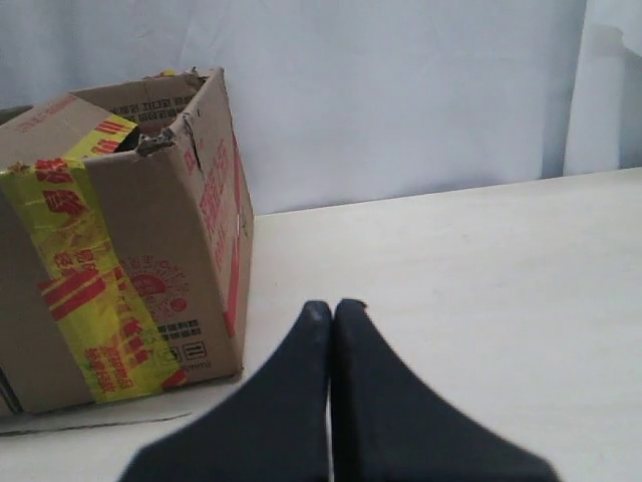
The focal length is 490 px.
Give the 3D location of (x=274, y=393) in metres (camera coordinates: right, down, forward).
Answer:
(-0.007, 0.025, 0.074)

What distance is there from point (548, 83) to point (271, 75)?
1.235 feet

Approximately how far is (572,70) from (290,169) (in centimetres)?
40.5

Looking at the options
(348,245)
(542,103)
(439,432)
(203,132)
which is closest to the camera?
(439,432)

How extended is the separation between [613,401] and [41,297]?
414 mm

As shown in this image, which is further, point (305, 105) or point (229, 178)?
point (305, 105)

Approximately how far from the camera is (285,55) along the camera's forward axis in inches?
25.04

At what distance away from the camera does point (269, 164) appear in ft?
2.310

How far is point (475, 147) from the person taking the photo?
716 mm

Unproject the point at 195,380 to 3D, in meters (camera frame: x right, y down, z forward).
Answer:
(-0.104, 0.132, 0.415)

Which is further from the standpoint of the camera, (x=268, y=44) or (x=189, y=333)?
(x=268, y=44)

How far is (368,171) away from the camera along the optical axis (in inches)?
28.34

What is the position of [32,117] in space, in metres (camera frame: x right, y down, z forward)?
(-0.280, -0.101, 0.486)

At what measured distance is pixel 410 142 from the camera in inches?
27.77

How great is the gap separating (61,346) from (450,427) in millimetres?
387

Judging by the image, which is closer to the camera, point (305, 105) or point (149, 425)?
point (149, 425)

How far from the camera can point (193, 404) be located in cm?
40.2

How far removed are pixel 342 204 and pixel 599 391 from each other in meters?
0.438

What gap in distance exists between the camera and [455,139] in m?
0.708

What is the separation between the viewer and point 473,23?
637 millimetres

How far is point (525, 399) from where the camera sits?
14.37 inches

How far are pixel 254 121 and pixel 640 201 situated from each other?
0.505 metres

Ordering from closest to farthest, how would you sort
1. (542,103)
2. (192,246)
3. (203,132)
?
(192,246) < (203,132) < (542,103)
